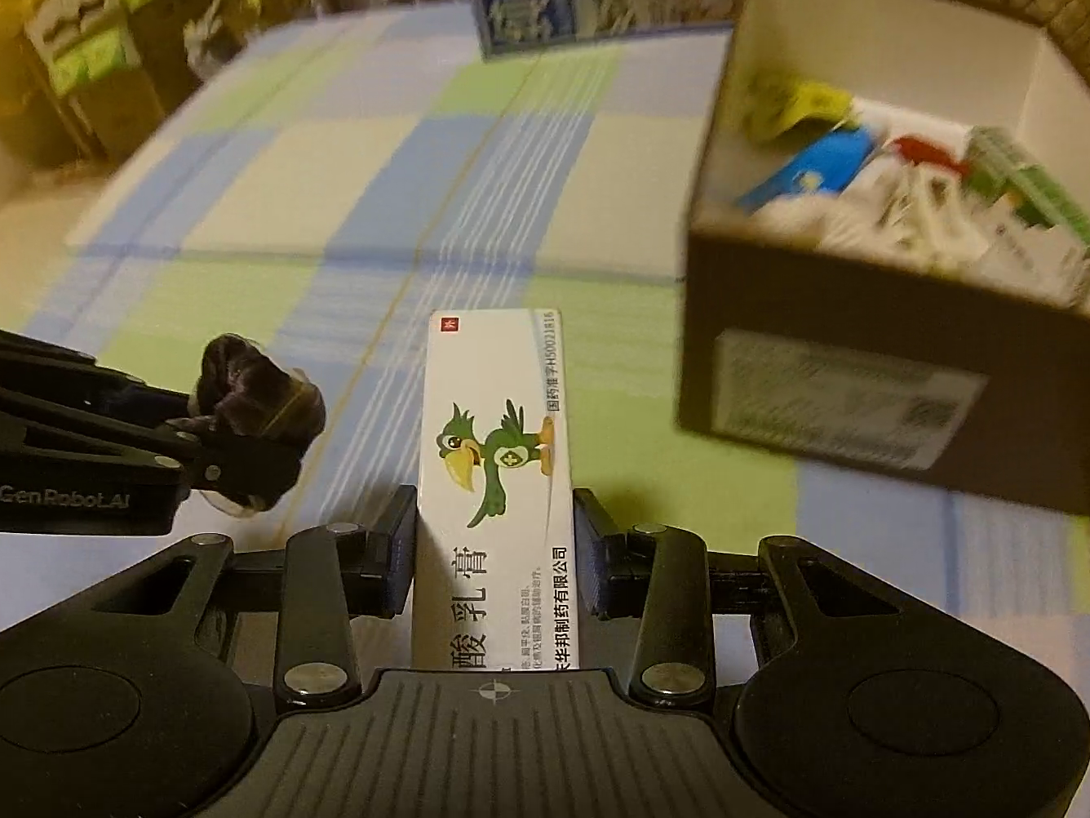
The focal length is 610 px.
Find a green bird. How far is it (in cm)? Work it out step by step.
Position in the image: (511, 448)
Edge pixels: (448, 471), (552, 430)
Apparent size = sqrt((552 - 448)**2 + (471 - 430)**2) = 112 px
True size ~ 2.6 cm
Depth = focal length * true size / apparent size = 610 * 2.6 / 112 = 14.2 cm
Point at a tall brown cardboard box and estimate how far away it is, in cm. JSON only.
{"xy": [945, 382], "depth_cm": 17.1}
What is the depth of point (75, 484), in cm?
10.8
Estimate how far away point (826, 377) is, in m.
0.196
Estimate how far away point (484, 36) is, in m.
0.515
